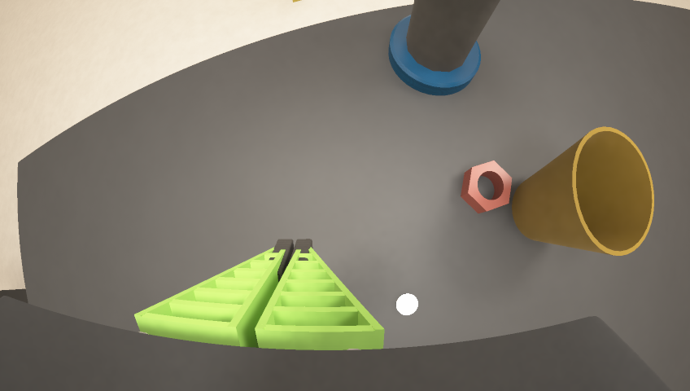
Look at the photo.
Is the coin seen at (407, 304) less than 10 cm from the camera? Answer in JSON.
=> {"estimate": false}
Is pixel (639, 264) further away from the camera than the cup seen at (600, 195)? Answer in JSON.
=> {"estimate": true}
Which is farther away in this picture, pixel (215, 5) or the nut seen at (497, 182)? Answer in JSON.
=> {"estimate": "pixel (215, 5)"}
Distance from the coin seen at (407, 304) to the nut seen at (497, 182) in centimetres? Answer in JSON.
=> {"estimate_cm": 13.1}
